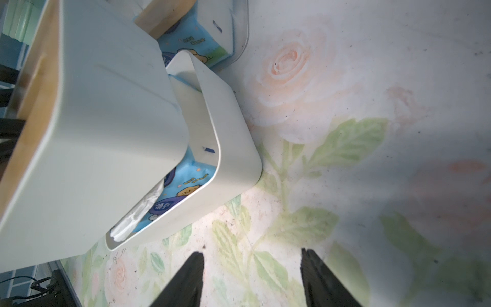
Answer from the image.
**Question:** On the wrist camera, does the arm need to shift up or down to be pointed dead at the lid seen at <106, 119>? Tell me briefly.
**Answer:** Up in the wrist-cam view.

**Question:** On the wrist camera, does the arm need to shift up or down to be pointed dead at the blue cartoon-printed tissue paper pack seen at <186, 183>? Answer in a sentence.
**Answer:** It's up.

**Question:** need to line the fingers up with the blue cartoon-printed tissue paper pack seen at <186, 183>, which way, left or right? Tell me briefly.
**Answer:** Left, that's it.

**Question:** To center the gripper on the lid seen at <106, 119>, go left or right? Tell me briefly.
**Answer:** My answer: left.

**Question:** So how far away from us is the blue cartoon-printed tissue paper pack seen at <186, 183> in this picture? Tell me briefly.
**Answer:** 0.136 m.

**Question:** Compute the distance along the gripper's forward axis from the finger tips to the lid seen at <106, 119>. Answer in a sentence.
**Answer:** The lid seen at <106, 119> is 0.008 m ahead.

